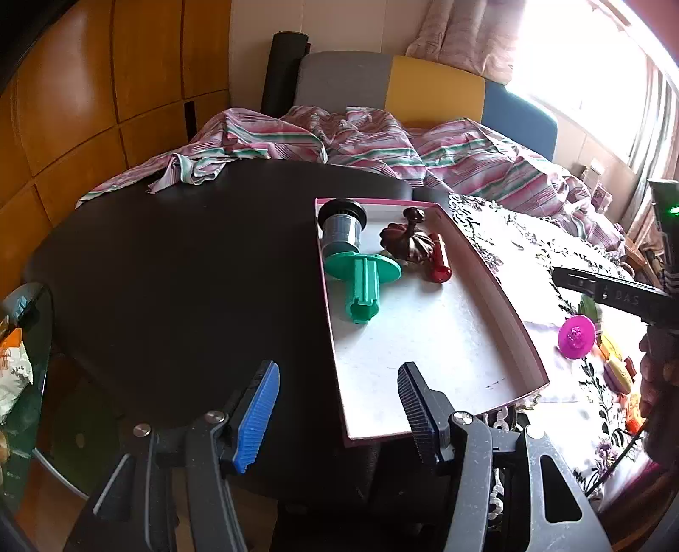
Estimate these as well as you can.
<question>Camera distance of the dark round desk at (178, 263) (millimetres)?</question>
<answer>290 millimeters.</answer>
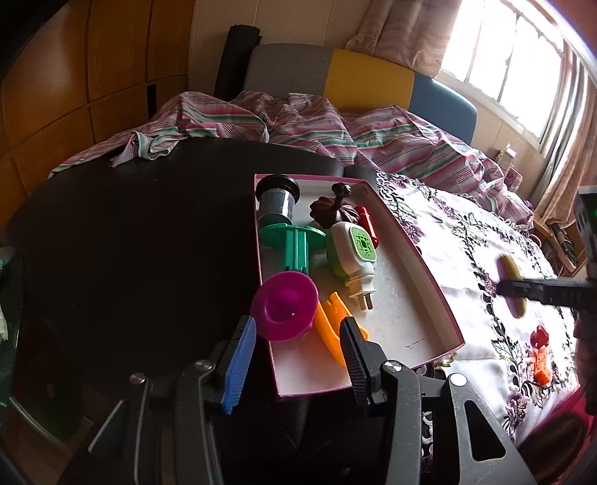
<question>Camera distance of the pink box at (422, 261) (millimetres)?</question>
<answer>248 millimeters.</answer>
